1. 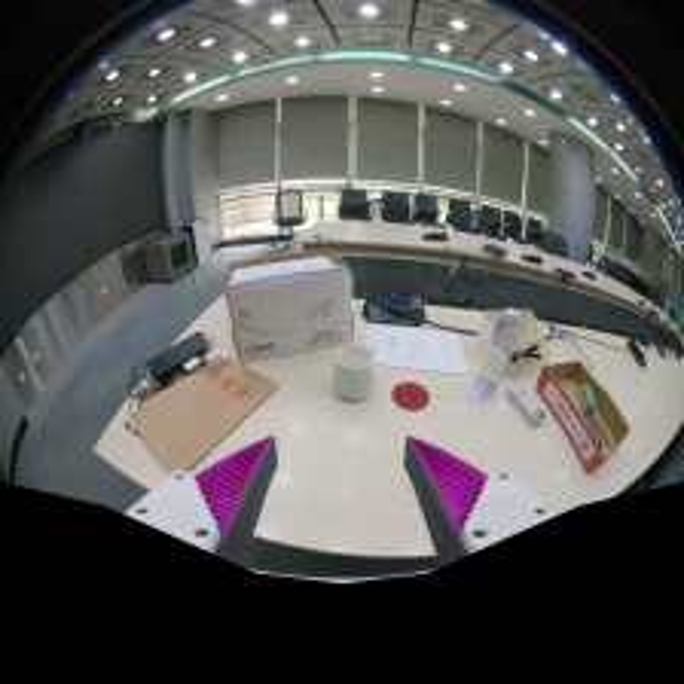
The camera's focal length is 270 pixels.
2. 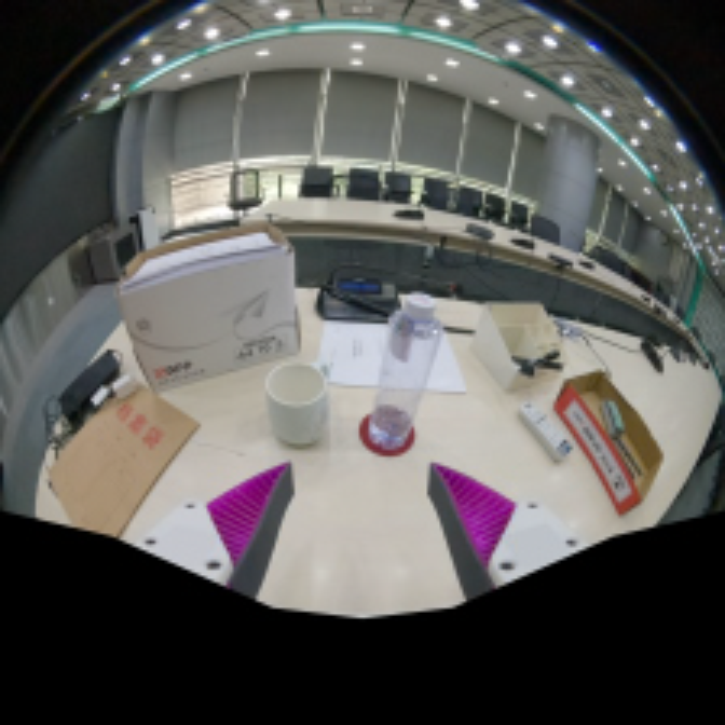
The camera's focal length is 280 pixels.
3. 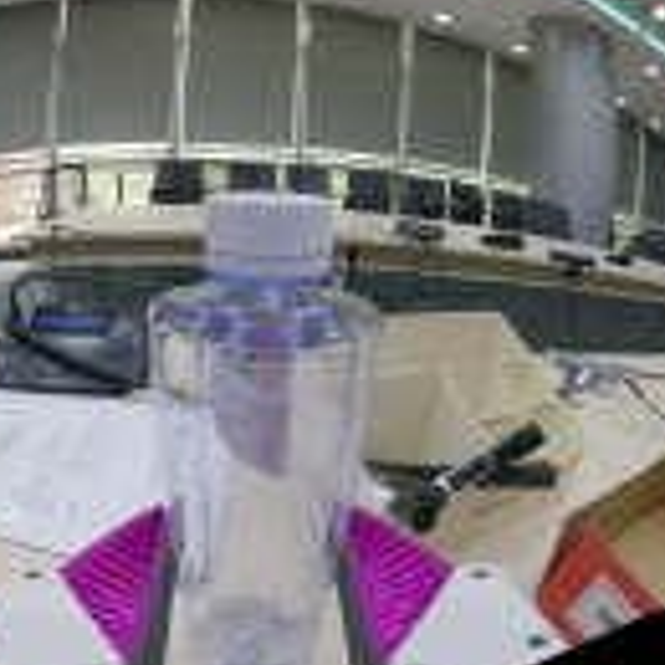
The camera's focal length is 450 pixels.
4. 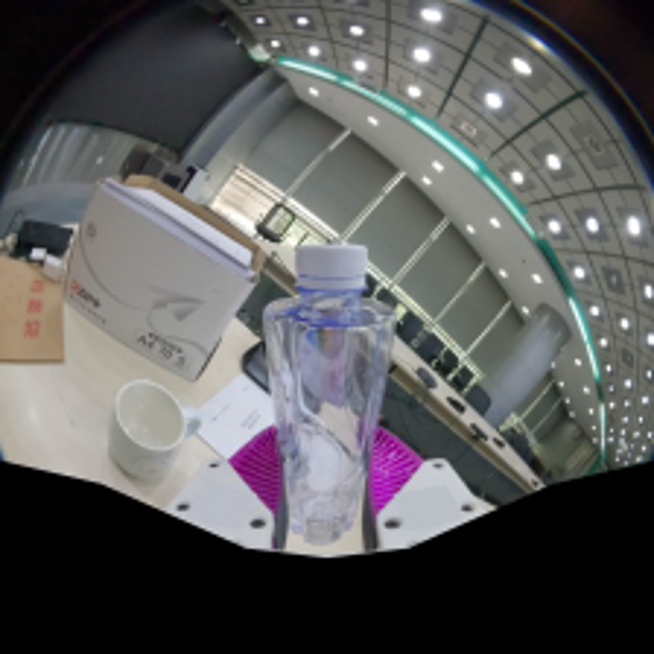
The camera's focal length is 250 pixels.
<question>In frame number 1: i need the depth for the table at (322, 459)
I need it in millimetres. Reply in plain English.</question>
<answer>Its depth is about 468 millimeters.</answer>
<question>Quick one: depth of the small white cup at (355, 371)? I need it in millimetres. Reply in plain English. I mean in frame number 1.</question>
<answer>It's about 540 millimeters away.</answer>
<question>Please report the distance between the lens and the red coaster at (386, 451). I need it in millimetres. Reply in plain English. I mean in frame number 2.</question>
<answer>About 417 millimeters.</answer>
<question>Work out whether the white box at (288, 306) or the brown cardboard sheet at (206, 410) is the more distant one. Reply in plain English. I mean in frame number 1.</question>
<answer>The white box is more distant.</answer>
